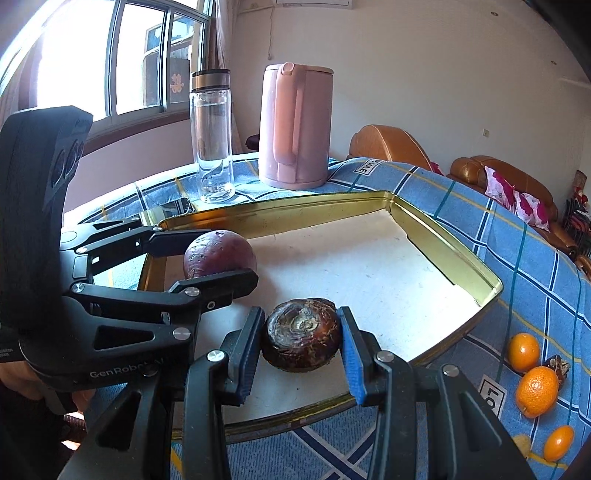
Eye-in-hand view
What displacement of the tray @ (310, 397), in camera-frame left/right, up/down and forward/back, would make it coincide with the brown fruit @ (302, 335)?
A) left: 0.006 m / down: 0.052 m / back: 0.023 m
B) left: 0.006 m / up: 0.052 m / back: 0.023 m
B)
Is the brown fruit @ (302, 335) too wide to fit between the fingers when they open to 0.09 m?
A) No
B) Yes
A)
